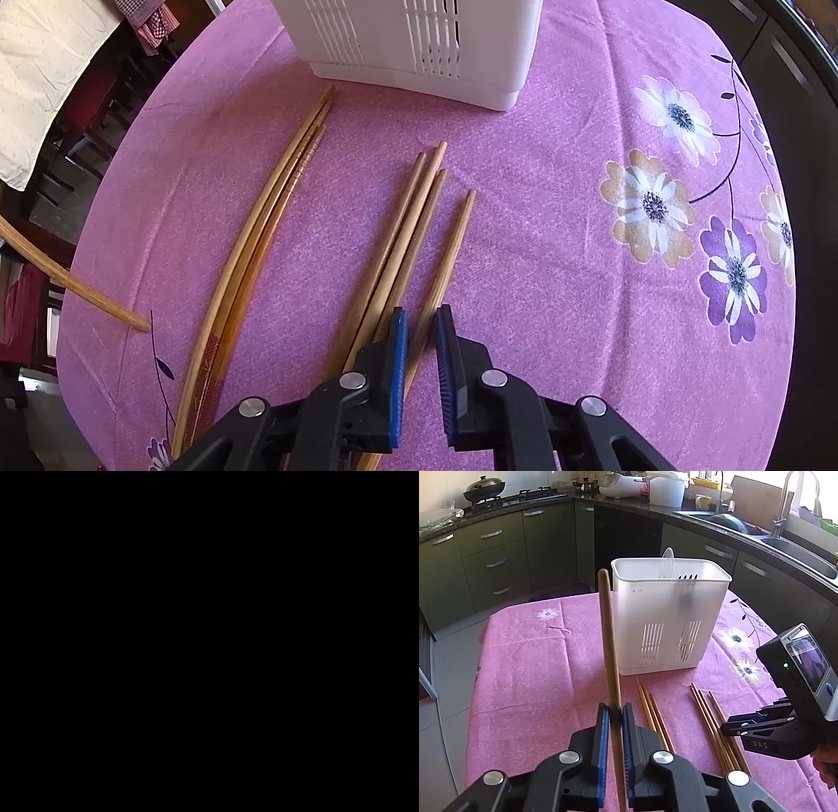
From the lens, the white caddy at (670, 615) is about 29.0 centimeters away.
The spot at (509, 495) is farther from the camera than the spot at (555, 729) by 132.4 centimeters.
The scene depth at the spot at (534, 668) is 35.3 centimeters.
The z-distance from the camera to the spot at (650, 618) is 28.6 centimeters.
The spot at (534, 668) and the white caddy at (670, 615) are 22.0 centimeters apart.
